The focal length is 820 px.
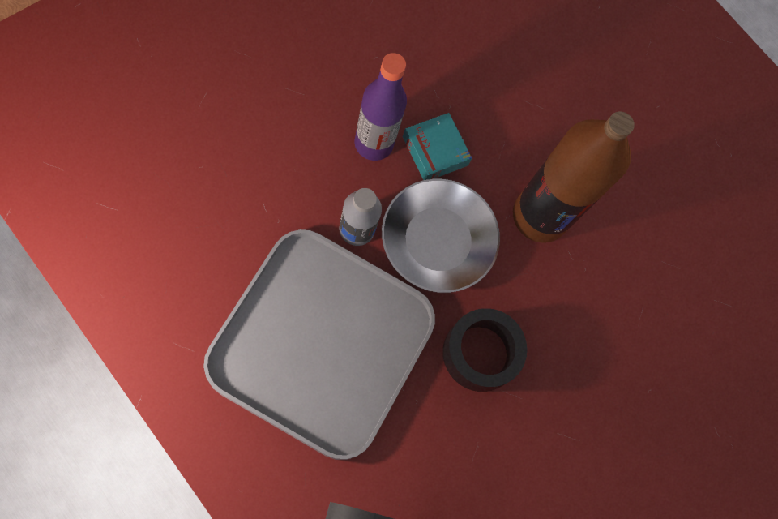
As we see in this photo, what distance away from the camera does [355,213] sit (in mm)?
1103

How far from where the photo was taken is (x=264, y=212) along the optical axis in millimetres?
1193

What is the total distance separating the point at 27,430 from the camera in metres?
1.717

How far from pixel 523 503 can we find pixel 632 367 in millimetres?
254

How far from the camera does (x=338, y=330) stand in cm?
115.3

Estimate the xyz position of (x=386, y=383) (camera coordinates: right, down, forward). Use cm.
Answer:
(-0.4, 17.2, 113.9)

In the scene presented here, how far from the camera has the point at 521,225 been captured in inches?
47.91

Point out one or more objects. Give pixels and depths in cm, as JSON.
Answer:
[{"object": "bottle", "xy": [360, 216], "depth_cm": 110.3}]

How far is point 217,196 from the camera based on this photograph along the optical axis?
119.1 cm

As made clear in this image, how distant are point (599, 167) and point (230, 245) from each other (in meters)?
0.519

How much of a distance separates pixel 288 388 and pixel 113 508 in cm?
79.2

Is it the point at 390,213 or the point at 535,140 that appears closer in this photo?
the point at 390,213

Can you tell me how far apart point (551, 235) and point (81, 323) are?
66.9 cm

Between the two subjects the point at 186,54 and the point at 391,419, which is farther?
the point at 186,54

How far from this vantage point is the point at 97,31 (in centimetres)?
124.3

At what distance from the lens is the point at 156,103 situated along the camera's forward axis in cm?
122.1

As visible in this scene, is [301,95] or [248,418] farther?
[301,95]

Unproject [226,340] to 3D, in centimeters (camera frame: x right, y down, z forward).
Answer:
(-22.3, 11.2, 112.9)
